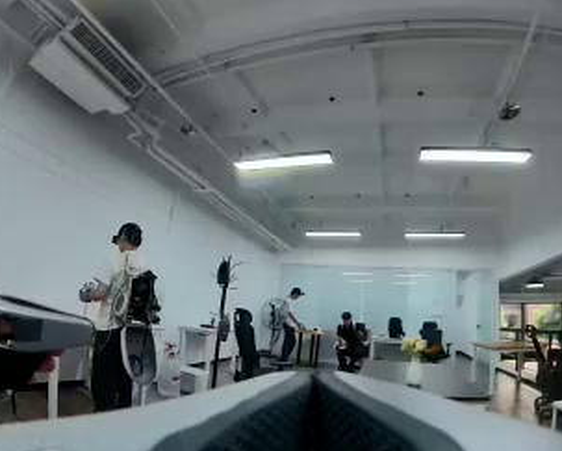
Of the spot at pixel (353, 292) and the spot at pixel (418, 73), which lies nearer to the camera?
(A) the spot at pixel (353, 292)
(B) the spot at pixel (418, 73)
(B)
what depth is the spot at pixel (156, 219) at
(A) 24.2 feet
(B) 12.7 feet
(B)
Find which of the spot at pixel (115, 180) and the spot at pixel (485, 0) lies farther from the camera.
(A) the spot at pixel (115, 180)
(B) the spot at pixel (485, 0)
(A)
How far from the camera would you say the spot at pixel (418, 166) is?
(A) 7.5 feet
(B) 14.5 feet
(B)
Camera distance of the spot at pixel (106, 232)?
(A) 40.3 feet
(B) 10.2 feet
(C) 20.3 feet
(B)
How far do you reckon the spot at pixel (156, 219) is from the spot at pixel (115, 180)?
(A) 1.4 feet
(B) 2.7 feet
(B)
